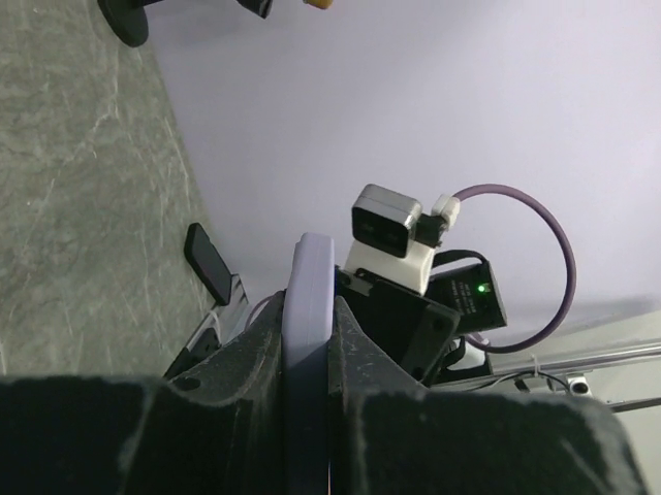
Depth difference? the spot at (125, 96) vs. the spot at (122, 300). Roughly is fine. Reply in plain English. Approximately 96 mm.
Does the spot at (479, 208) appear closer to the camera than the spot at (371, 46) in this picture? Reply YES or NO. NO
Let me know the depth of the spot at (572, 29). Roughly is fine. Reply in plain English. About 720 mm.
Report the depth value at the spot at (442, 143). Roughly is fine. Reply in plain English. Somewhere near 786 mm.
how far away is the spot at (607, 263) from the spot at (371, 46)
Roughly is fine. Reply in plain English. Somewhere around 640 mm.
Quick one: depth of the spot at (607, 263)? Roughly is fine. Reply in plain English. 902 mm.
